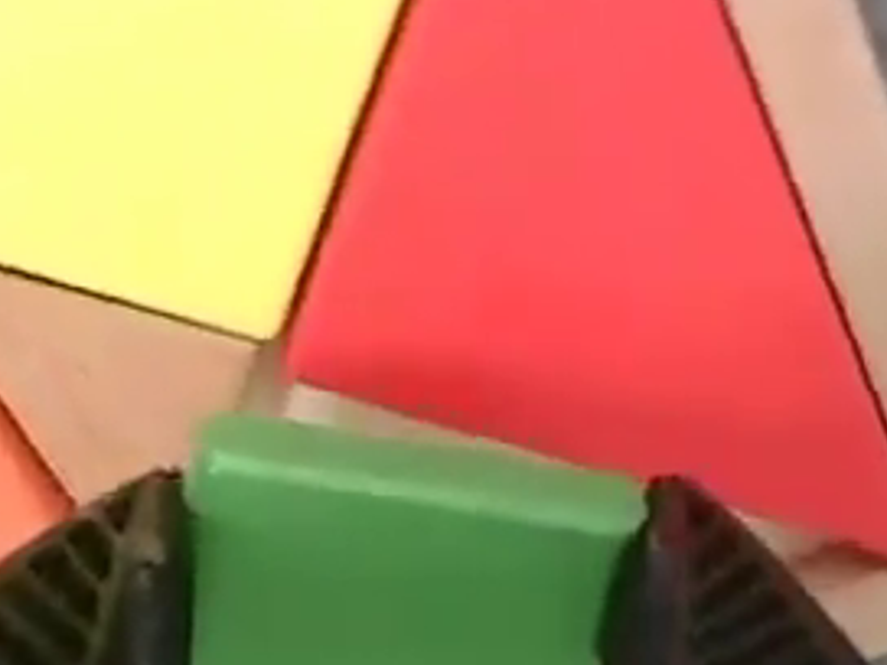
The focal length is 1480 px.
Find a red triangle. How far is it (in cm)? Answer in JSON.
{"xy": [582, 190], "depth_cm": 13.7}
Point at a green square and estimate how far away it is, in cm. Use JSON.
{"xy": [396, 650], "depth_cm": 12.5}
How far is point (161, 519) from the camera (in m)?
0.12
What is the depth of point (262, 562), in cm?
12.1
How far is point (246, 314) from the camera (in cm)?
14.0
